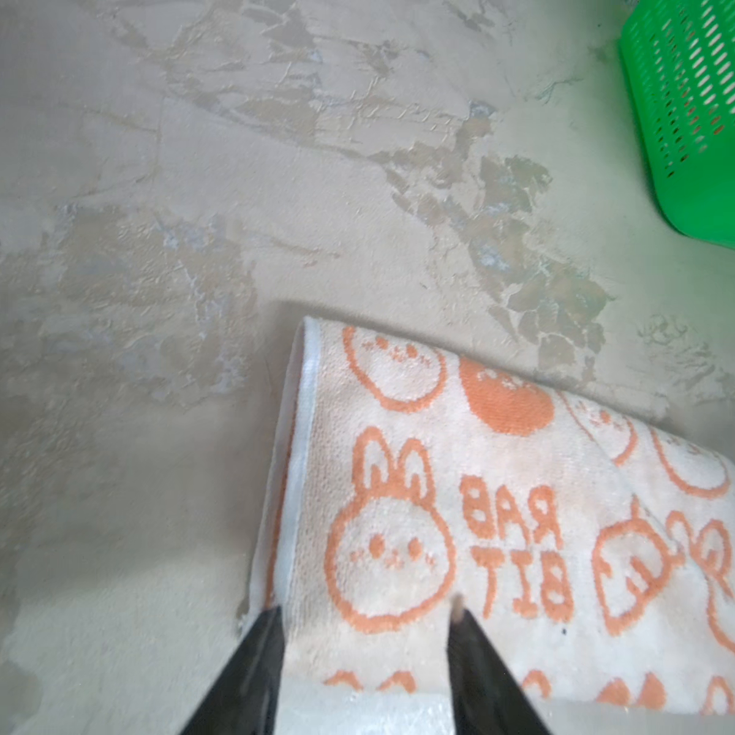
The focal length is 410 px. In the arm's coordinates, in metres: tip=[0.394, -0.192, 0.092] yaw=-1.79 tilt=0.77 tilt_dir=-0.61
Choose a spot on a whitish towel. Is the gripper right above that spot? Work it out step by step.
Whitish towel: at (453, 478)
Spot straight below the gripper: (310, 549)
Error right in the image ≈ 0.061 m
Error up in the image ≈ 0.021 m
Image right, in the arm's axes = (cos(yaw), sin(yaw)) = (cos(-1.79), sin(-1.79)) = (-0.217, -0.976)
Image up, in the arm's axes = (-sin(yaw), cos(yaw)) = (0.976, -0.217)
Move = error right * image right + error up * image up = 0.061 * (-0.217, -0.976) + 0.021 * (0.976, -0.217) = (0.007, -0.064) m
Target = tip + move = (0.394, -0.192) + (0.007, -0.064) = (0.401, -0.256) m
Distance to move = sqrt(0.007^2 + (-0.064)^2) = 0.064 m
Lined up (within 0.02 m)? 0.064 >= 0.02, so no
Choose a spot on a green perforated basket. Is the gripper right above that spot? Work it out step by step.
Green perforated basket: at (731, 65)
Spot straight below the gripper: (310, 549)
Error right in the image ≈ 0.251 m
Error up in the image ≈ 0.249 m
Image right, in the arm's axes = (cos(yaw), sin(yaw)) = (cos(-1.79), sin(-1.79)) = (-0.217, -0.976)
Image up, in the arm's axes = (-sin(yaw), cos(yaw)) = (0.976, -0.217)
Move = error right * image right + error up * image up = 0.251 * (-0.217, -0.976) + 0.249 * (0.976, -0.217) = (0.189, -0.299) m
Target = tip + move = (0.394, -0.192) + (0.189, -0.299) = (0.583, -0.491) m
Distance to move = sqrt(0.189^2 + (-0.299)^2) = 0.354 m
Lined up (within 0.02 m)? 0.354 >= 0.02, so no
